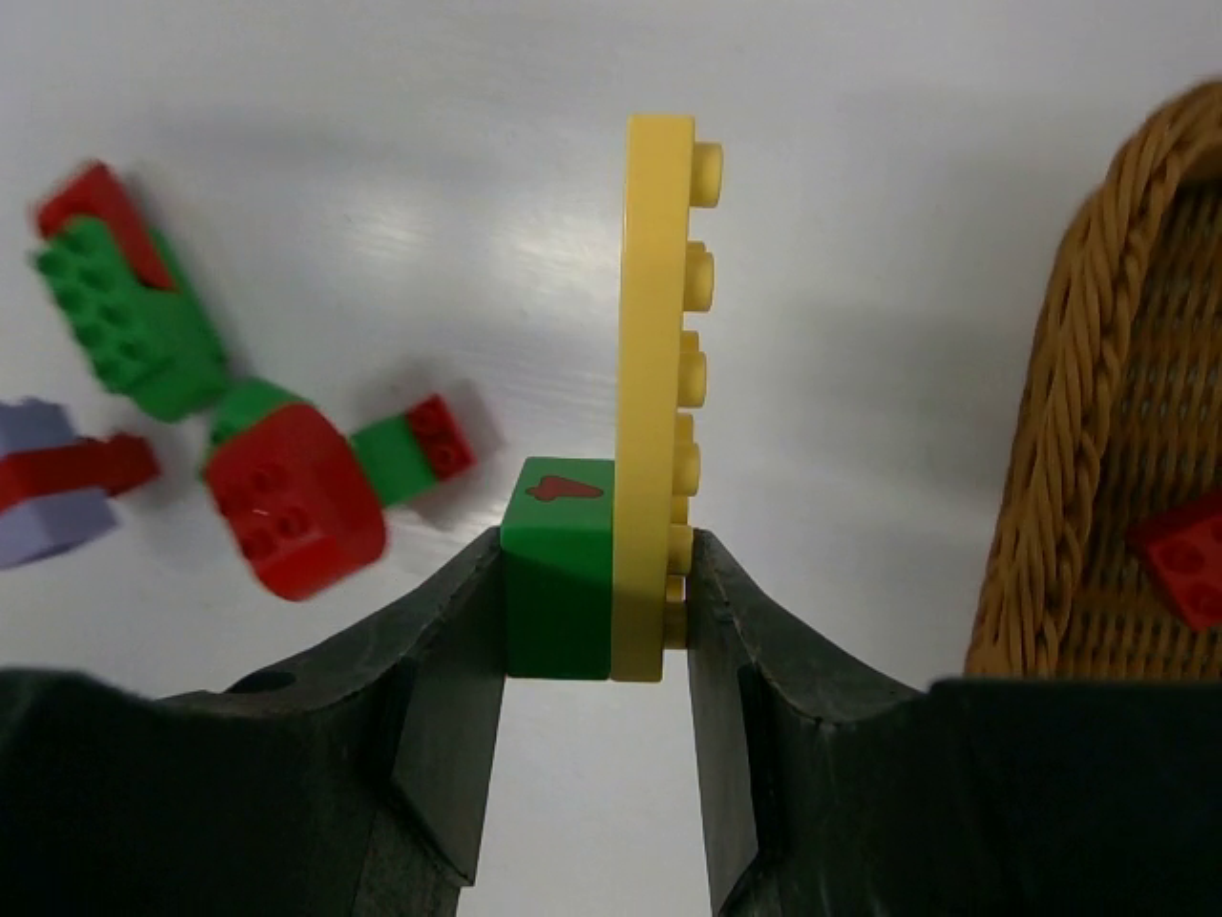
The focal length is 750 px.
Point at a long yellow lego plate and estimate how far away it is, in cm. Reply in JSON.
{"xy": [657, 344], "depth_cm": 11.5}
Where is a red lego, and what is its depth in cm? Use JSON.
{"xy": [1190, 554], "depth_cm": 22.9}
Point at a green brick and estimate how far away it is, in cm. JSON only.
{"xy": [558, 593], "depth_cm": 13.2}
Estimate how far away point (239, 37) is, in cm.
30.4
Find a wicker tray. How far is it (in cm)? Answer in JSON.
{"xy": [1089, 421], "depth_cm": 20.4}
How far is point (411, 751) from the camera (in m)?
0.077
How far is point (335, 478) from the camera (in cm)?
25.8
